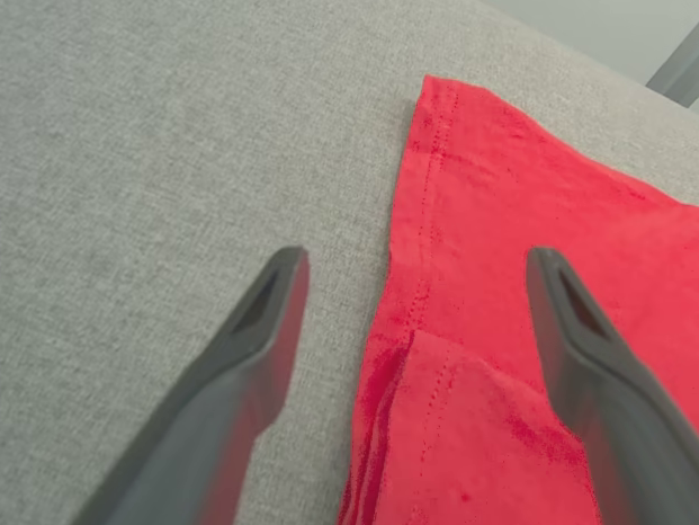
Q: Which one's nearer, the surface at <44, 82> or the surface at <73, 233>?
A: The surface at <73, 233>
Q: Check which of the surface at <195, 248> and the surface at <253, 106> is farther from the camera.
A: The surface at <253, 106>
Q: Guess how far the surface at <162, 389> is from the lens.
A: 157 millimetres
